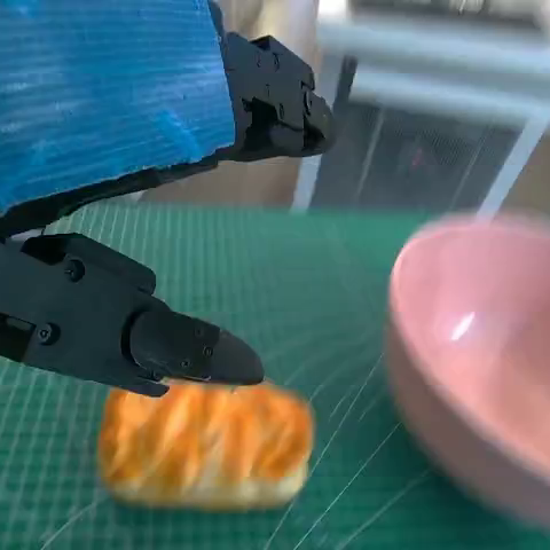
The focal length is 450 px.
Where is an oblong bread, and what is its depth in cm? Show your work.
Pixel: (205, 445)
Edges: (97, 446), (312, 448)
Size in pixels = sqrt((312 - 97)^2 + (448 - 446)^2) = 215 px
Real size ≈ 10.6 cm
Distance from the camera = focal length * real size / size in pixels = 450 * 10.6 / 215 = 22.2 cm
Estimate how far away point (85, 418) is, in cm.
26.2
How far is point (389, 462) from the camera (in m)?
0.26
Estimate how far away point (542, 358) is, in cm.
29.3
